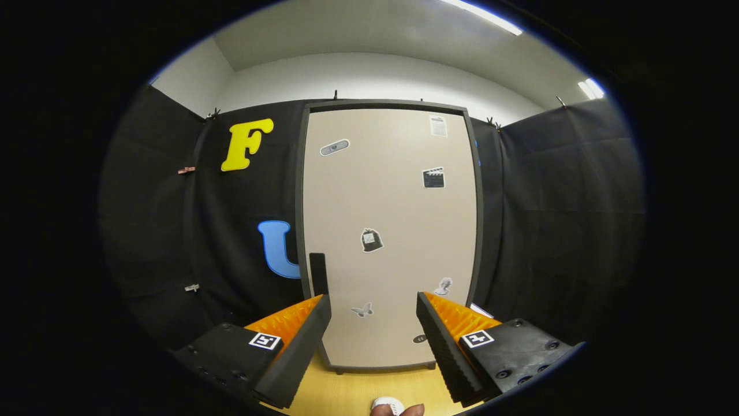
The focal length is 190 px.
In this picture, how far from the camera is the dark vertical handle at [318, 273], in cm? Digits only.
33.8
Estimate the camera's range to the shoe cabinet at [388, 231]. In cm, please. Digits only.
34.5
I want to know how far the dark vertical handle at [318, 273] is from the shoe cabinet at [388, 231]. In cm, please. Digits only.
16.4
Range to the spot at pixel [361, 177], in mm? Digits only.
341
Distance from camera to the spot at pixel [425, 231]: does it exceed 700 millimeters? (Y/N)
N
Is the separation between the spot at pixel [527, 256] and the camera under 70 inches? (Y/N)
Y
